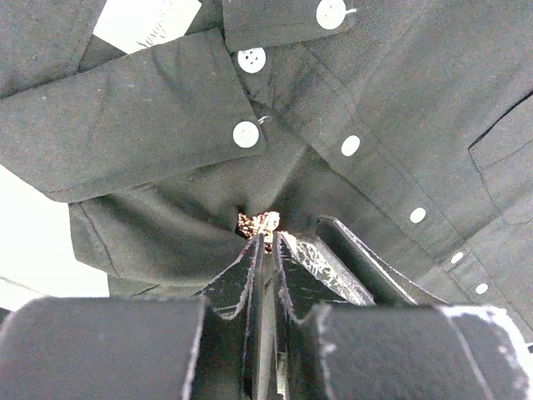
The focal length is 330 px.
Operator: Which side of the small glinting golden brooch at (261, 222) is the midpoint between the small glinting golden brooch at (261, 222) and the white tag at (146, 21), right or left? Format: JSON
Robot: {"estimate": "left"}
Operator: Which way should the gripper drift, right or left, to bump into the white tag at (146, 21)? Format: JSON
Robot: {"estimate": "left"}
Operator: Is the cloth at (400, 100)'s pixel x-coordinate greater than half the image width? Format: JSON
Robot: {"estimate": "yes"}
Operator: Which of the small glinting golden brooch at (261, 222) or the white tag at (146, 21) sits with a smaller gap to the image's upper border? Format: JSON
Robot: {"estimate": "the white tag"}
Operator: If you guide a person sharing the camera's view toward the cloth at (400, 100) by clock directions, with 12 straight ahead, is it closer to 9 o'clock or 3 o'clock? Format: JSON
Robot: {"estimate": "3 o'clock"}
